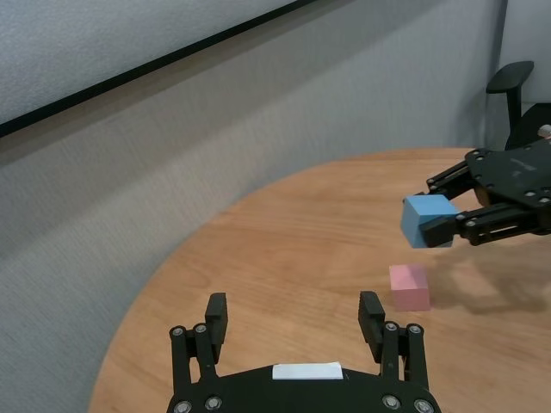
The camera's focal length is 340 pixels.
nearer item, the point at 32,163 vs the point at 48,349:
point at 32,163
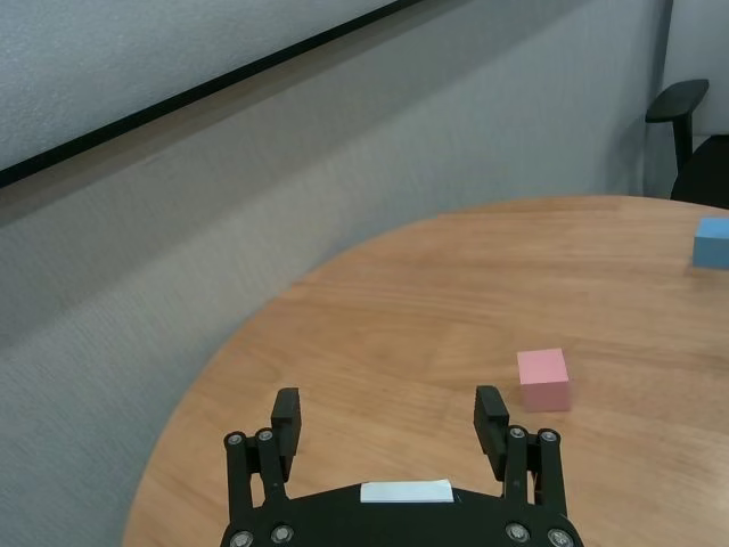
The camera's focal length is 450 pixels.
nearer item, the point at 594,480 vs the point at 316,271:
point at 594,480
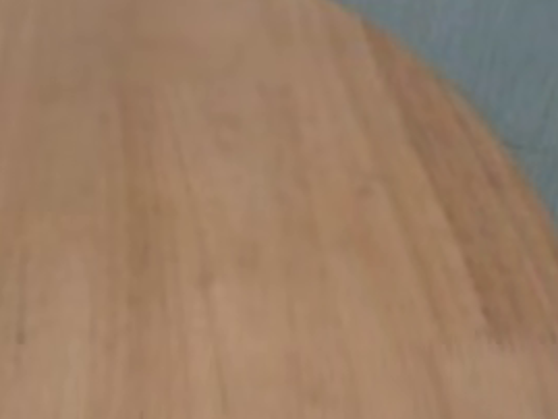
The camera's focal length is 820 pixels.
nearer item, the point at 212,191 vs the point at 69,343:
point at 69,343
